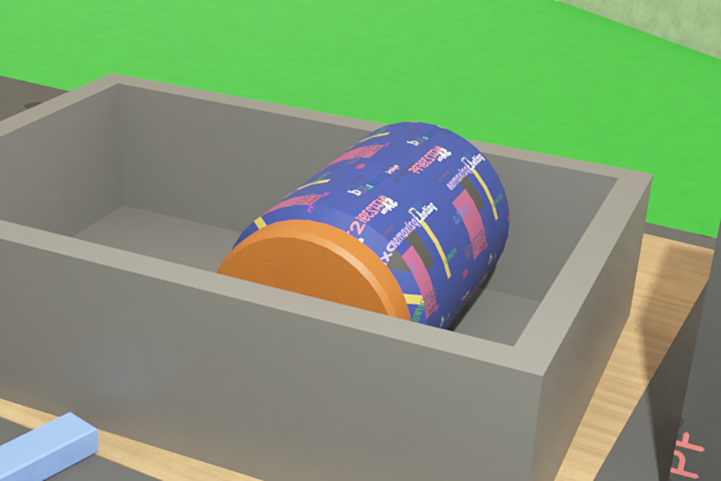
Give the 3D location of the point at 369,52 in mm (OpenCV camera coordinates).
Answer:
(31, -682, 4165)

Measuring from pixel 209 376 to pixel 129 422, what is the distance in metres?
0.048

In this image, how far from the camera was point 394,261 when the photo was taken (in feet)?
1.422

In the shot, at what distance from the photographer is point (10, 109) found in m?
0.800

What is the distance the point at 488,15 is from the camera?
476.7 centimetres

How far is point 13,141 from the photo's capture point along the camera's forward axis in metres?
0.548

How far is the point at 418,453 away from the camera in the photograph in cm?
39.8

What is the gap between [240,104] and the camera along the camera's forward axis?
599 mm

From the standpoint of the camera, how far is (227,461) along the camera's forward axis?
43.6 centimetres

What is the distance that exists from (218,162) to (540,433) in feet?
0.939

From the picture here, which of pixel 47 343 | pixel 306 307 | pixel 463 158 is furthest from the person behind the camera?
pixel 463 158

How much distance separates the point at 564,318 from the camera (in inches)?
15.86

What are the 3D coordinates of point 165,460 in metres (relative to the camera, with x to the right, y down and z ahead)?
(-0.075, 0.085, 0.441)

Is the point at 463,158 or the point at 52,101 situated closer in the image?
the point at 463,158

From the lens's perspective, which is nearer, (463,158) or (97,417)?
(97,417)

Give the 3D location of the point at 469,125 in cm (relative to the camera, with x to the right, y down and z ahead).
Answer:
(33.3, -34.9, 348.7)

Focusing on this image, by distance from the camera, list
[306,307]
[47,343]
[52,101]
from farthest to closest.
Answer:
[52,101] > [47,343] > [306,307]

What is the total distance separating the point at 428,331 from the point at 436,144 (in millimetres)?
144

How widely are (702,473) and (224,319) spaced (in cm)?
18.2

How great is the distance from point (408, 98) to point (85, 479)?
3326 millimetres

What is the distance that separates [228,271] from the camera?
1.458 feet

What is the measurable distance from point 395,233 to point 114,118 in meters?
0.244

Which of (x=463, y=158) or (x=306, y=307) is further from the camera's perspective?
(x=463, y=158)
